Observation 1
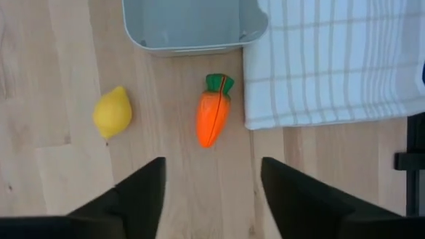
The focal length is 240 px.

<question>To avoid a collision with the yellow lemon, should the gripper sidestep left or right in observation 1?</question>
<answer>Right.</answer>
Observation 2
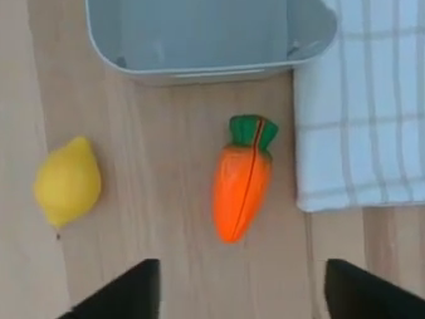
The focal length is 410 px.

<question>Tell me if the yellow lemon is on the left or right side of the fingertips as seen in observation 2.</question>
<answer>Left.</answer>
